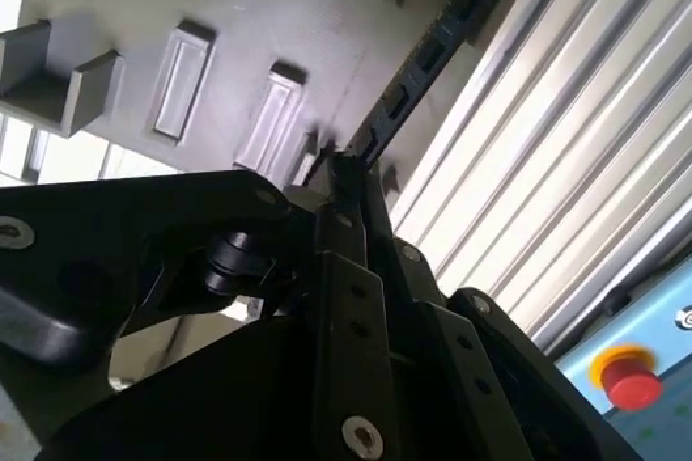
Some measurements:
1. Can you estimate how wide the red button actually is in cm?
2.7cm
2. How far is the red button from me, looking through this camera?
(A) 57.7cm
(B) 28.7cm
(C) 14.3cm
B
